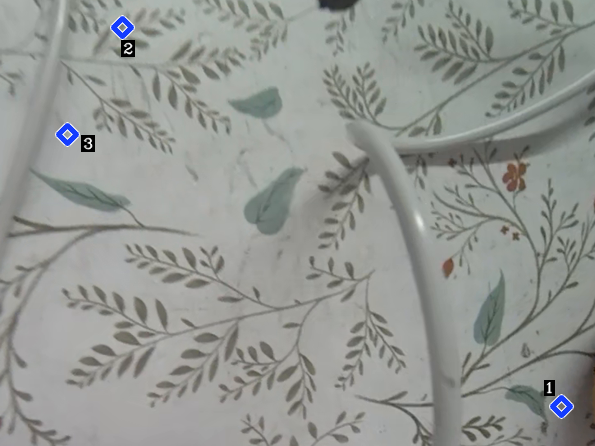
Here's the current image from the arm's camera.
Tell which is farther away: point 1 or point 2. point 1
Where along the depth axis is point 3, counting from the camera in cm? 21.3
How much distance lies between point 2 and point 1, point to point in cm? 26.9
